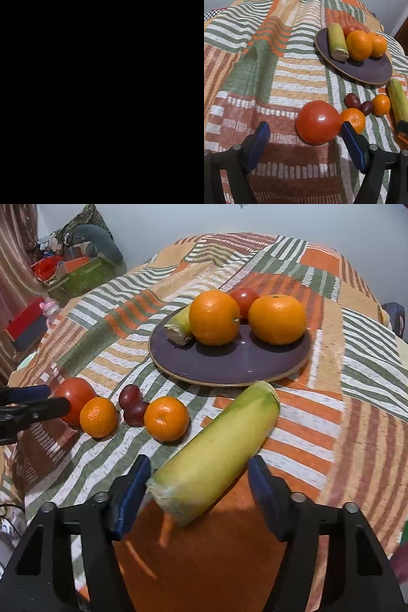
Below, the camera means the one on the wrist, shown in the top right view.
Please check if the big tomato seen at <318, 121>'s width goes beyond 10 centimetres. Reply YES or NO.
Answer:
NO
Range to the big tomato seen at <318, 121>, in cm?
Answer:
~11.2 centimetres
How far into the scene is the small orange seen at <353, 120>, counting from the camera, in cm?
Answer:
~13.1 centimetres
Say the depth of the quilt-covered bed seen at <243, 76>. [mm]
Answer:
~151 millimetres
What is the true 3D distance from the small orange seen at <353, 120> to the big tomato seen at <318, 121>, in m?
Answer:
~0.049 metres
